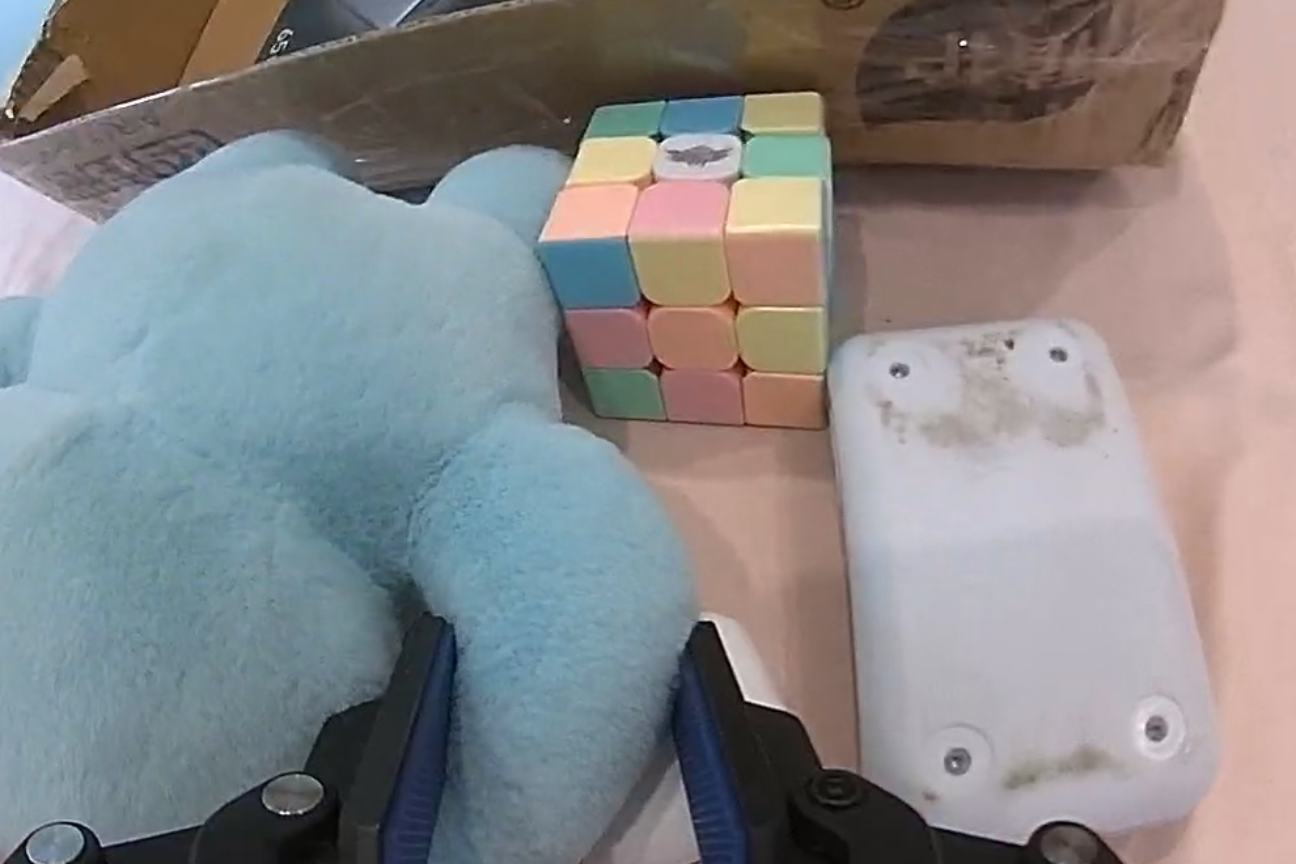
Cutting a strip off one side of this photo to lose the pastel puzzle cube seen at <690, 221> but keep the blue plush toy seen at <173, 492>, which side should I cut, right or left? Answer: right
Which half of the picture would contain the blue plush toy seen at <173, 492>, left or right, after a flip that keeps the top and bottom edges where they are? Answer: right
